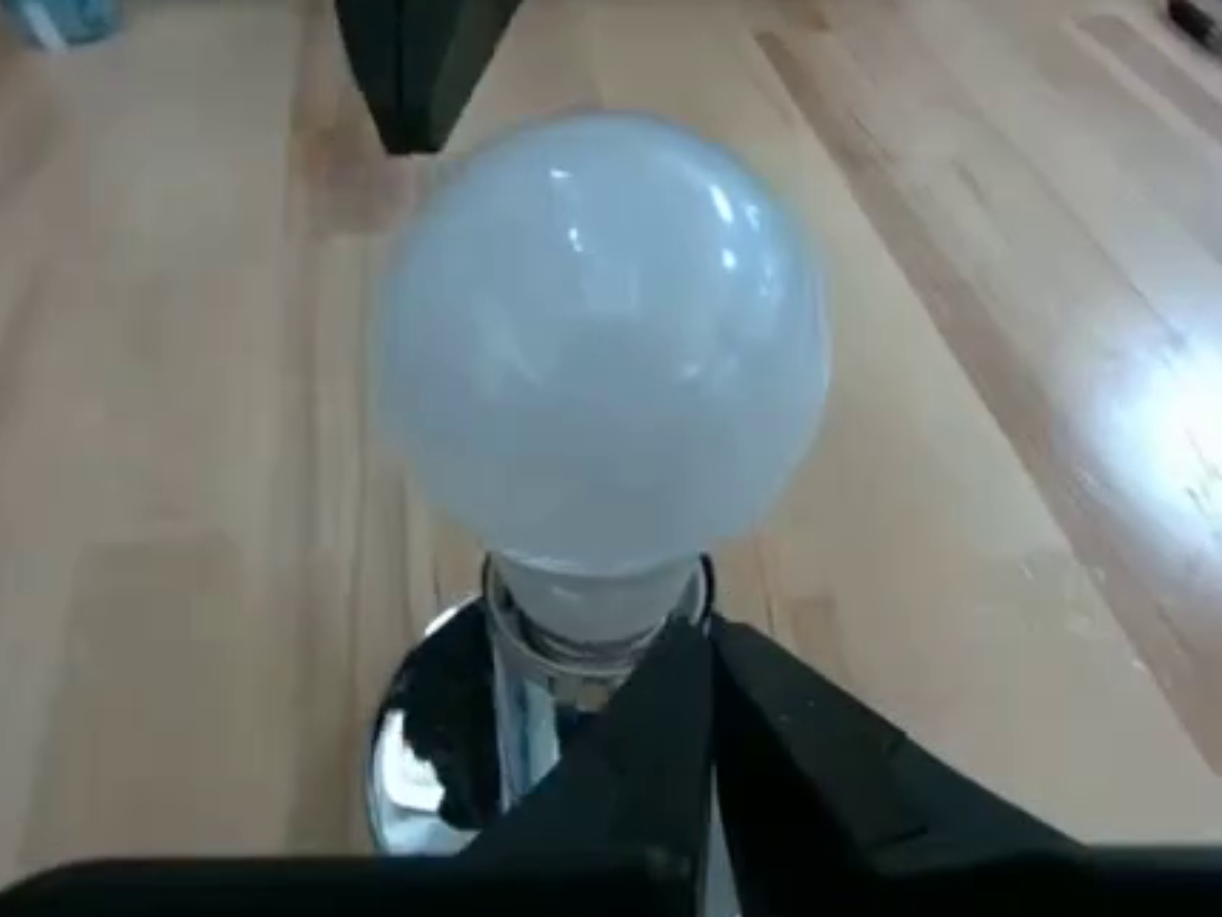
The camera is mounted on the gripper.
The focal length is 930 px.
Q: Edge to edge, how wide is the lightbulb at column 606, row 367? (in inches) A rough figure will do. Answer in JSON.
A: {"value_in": 2}
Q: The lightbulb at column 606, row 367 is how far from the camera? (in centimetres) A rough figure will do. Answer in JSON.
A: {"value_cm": 9}
